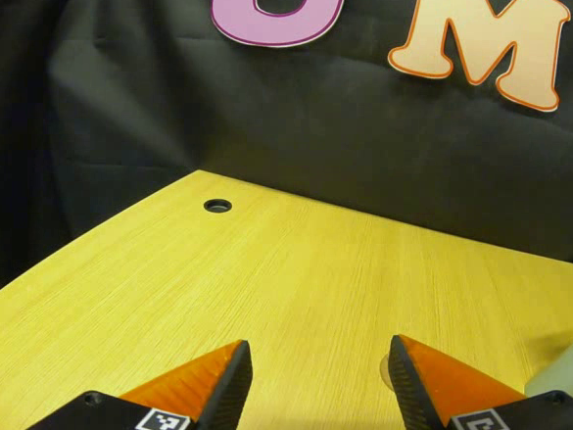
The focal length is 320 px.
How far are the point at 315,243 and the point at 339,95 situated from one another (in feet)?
0.991

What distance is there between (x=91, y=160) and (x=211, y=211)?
1.152ft

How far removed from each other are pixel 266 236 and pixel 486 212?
1.545ft

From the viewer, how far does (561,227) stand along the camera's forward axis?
0.542 m

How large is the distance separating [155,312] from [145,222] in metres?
0.211

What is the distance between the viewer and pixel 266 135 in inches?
23.50

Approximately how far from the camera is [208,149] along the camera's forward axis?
0.640 metres

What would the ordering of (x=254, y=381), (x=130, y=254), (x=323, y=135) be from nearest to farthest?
1. (x=254, y=381)
2. (x=130, y=254)
3. (x=323, y=135)

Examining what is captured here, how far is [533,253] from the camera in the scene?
604 mm

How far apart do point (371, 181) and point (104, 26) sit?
0.709 m

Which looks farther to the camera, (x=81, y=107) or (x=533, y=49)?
(x=81, y=107)

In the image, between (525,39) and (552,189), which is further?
(552,189)

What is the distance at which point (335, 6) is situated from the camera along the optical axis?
0.416m

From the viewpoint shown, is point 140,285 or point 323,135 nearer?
point 140,285

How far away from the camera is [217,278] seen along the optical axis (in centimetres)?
41.2

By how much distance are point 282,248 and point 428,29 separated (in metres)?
0.497

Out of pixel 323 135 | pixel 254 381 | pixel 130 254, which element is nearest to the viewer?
pixel 254 381

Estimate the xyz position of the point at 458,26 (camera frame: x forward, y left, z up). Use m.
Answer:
(0.394, -0.291, 0.378)

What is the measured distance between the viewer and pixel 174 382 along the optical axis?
0.103 meters

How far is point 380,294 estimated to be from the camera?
0.431m

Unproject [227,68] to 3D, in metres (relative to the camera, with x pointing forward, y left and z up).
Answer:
(0.528, 0.119, 0.313)

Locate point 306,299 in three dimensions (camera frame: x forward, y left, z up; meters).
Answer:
(0.404, -0.024, -0.128)

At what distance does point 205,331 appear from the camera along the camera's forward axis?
0.328m
